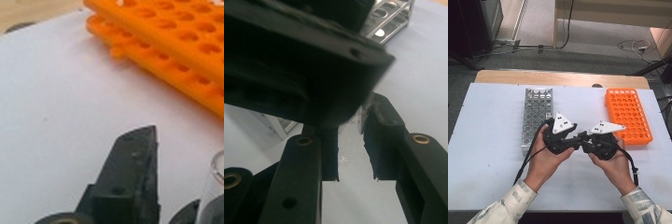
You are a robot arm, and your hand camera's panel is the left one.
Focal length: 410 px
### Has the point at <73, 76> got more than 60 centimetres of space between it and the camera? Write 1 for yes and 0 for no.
0

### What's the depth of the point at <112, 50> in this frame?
36.3 centimetres

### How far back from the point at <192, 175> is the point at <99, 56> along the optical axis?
10.8 centimetres

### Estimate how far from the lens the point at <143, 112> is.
32.5 centimetres

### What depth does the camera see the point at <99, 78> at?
35.8 centimetres

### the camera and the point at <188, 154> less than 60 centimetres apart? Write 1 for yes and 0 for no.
1

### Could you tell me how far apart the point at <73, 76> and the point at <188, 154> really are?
12.5 centimetres

